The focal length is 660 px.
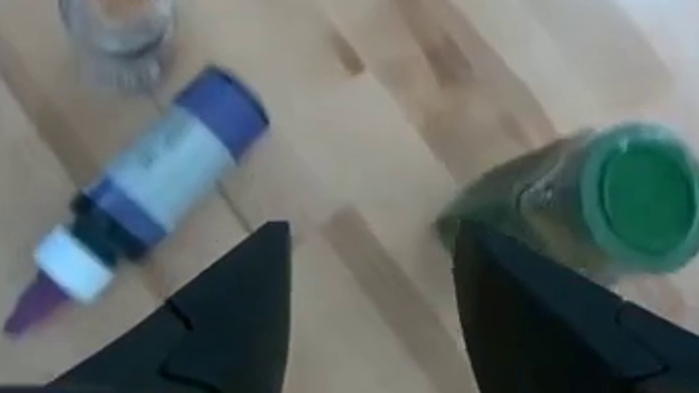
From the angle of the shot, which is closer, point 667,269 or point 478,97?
point 667,269

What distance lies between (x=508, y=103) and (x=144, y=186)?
172mm

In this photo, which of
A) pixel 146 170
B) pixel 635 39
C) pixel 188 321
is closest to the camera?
pixel 188 321

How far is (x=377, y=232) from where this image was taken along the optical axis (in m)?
0.284

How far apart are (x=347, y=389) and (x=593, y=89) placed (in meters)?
0.184

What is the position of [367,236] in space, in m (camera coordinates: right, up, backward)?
(0.007, -0.017, -0.282)

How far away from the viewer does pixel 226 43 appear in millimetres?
280

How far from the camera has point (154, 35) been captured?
22.3 centimetres

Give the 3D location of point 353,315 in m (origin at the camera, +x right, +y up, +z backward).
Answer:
(0.001, -0.049, -0.276)

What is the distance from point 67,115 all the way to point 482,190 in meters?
0.171

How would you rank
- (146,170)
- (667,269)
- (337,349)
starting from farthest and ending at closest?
(337,349), (146,170), (667,269)

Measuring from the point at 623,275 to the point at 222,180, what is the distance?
6.09 inches

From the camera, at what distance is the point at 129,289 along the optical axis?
0.256m

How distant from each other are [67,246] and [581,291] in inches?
7.57

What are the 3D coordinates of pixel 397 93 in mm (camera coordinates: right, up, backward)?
(22, 47, -296)

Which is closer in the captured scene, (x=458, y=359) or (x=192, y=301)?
(x=192, y=301)

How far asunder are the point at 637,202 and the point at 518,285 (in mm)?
127

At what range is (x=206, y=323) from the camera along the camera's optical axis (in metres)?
0.070

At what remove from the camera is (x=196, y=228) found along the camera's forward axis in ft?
0.871

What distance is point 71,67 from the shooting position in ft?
0.862

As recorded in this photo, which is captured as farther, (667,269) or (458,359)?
(458,359)

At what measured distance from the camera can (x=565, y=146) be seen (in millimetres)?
216

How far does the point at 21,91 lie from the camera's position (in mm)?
257
